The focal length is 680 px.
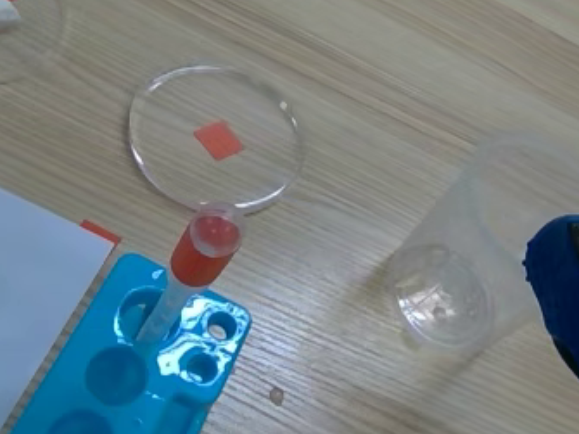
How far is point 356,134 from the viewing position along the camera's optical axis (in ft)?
1.28

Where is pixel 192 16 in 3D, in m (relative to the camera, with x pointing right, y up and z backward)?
(-0.056, 0.117, -0.397)

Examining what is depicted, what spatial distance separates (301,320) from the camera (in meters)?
0.32

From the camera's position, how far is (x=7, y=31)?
35.3 cm

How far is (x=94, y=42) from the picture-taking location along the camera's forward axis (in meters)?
0.37

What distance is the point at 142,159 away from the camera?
13.33 inches

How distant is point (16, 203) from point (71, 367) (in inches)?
4.91

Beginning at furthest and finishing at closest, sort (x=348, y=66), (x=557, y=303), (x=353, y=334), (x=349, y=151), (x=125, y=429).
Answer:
(x=348, y=66) > (x=349, y=151) > (x=353, y=334) > (x=125, y=429) > (x=557, y=303)

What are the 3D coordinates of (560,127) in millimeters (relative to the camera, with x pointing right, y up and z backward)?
(183, 61, -447)

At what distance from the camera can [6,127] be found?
327 mm

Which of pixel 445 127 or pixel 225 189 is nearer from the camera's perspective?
pixel 225 189

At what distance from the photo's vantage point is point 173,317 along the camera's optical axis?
196 millimetres

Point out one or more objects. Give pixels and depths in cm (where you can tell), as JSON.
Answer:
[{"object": "clear plastic beaker", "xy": [477, 251]}, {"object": "red cap", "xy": [204, 253], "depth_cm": 15.1}]

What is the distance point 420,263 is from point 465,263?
0.04 m

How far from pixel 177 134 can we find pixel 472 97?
7.77 inches

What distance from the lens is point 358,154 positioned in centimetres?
38.2

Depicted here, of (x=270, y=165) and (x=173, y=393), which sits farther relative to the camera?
(x=270, y=165)

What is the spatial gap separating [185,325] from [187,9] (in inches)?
9.17
